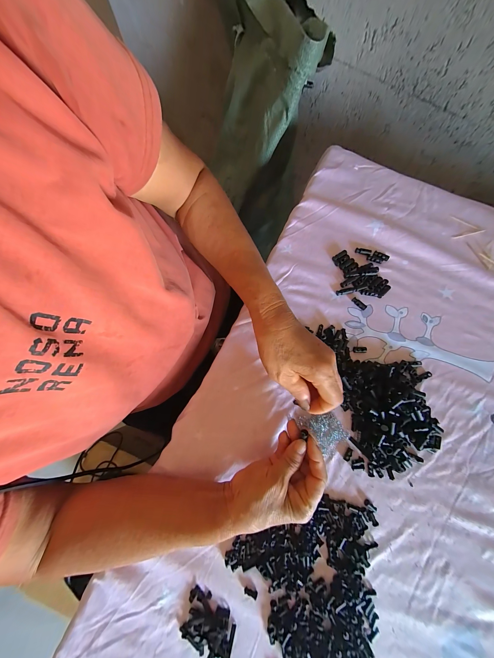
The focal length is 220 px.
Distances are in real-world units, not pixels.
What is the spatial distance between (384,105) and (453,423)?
71.2 cm

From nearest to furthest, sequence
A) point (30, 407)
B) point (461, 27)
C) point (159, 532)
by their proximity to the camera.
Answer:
point (30, 407), point (159, 532), point (461, 27)

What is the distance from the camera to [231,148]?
0.551 m

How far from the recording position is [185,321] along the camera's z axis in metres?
0.291

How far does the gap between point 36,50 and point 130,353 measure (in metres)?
0.223

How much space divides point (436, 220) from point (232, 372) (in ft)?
1.417

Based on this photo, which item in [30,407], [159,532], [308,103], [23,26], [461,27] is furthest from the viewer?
[308,103]

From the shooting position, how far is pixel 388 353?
0.342m

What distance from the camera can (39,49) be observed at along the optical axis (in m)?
0.119

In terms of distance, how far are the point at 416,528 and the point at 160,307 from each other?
1.442ft

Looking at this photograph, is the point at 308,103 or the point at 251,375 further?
the point at 308,103

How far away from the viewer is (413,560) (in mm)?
290

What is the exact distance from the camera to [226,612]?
27.5 centimetres

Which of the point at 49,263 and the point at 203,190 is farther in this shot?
the point at 203,190

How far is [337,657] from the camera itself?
0.842 feet

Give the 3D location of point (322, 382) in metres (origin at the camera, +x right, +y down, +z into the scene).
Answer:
(0.078, 0.056, 0.230)

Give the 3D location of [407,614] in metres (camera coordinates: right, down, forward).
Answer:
(0.199, 0.356, 0.276)

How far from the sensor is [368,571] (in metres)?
0.284

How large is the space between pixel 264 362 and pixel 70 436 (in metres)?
0.224

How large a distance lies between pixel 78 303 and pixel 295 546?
376 millimetres

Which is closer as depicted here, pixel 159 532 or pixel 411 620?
pixel 159 532

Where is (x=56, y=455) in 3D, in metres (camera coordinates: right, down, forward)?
(-0.211, 0.141, 0.246)

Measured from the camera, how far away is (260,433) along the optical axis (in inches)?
12.46
